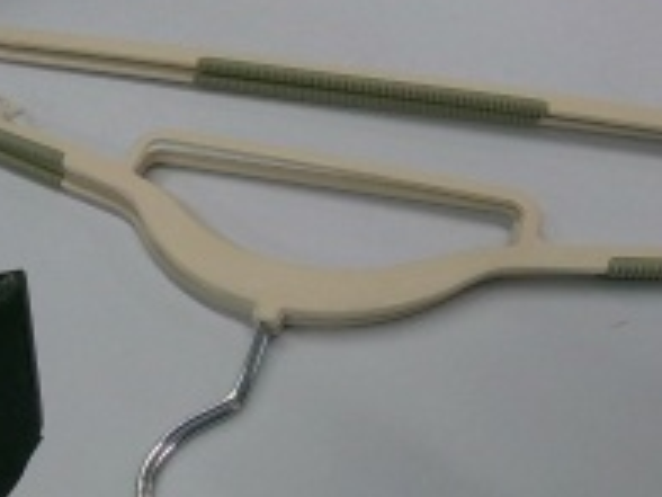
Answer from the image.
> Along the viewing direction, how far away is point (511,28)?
35.2 cm
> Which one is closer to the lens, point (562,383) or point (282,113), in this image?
point (562,383)
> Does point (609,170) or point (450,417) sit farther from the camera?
point (609,170)
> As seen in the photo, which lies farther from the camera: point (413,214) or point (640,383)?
point (413,214)
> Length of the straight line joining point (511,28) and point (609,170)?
10.4 cm
